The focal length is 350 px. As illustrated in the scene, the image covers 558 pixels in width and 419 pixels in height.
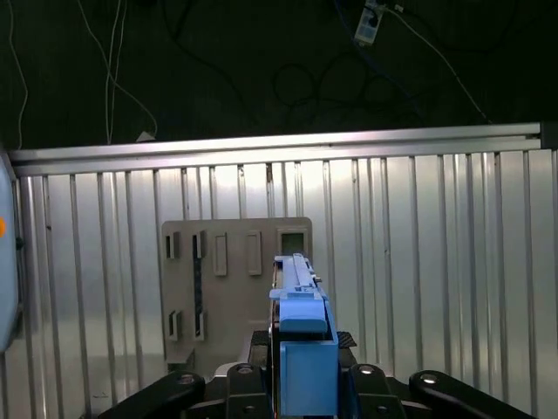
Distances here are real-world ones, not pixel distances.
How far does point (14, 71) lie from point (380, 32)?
1.430 metres

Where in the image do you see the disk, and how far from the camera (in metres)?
[301, 327], 0.123 metres

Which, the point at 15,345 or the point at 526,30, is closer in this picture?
the point at 15,345

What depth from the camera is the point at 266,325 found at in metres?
0.475

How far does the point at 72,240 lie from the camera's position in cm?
48.8

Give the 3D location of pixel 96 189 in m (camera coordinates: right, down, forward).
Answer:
(-0.256, -0.035, 0.486)

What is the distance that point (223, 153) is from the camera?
48.4cm

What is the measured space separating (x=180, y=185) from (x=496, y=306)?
1.563 ft

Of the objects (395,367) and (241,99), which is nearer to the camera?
(395,367)

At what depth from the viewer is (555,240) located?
479 mm

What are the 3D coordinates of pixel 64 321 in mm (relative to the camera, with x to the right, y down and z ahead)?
(-305, 154, 491)

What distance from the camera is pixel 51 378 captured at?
0.494 metres

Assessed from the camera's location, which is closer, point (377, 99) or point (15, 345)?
point (15, 345)

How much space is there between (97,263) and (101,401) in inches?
7.86

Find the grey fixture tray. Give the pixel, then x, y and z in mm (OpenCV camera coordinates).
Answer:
(236,279), at (-56, 90, 477)

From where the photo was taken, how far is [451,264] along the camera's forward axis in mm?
483

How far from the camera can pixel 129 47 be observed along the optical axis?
132.3cm

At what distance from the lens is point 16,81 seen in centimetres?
134.2

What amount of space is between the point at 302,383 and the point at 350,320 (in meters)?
0.386
